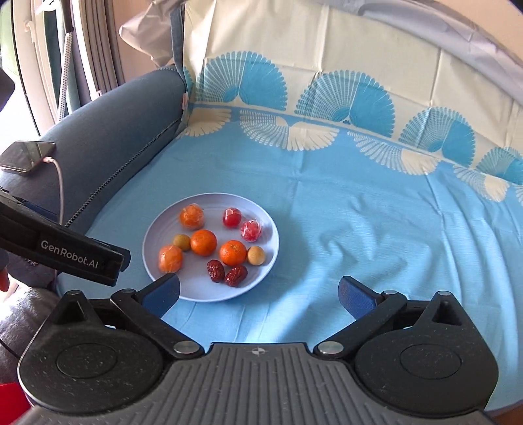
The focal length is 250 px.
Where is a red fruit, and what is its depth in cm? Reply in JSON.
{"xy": [231, 219], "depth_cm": 37.1}
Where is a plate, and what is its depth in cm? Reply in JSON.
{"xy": [196, 286], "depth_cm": 30.5}
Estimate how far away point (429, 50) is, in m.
0.40
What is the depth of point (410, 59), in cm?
43.9
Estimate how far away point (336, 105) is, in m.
0.57
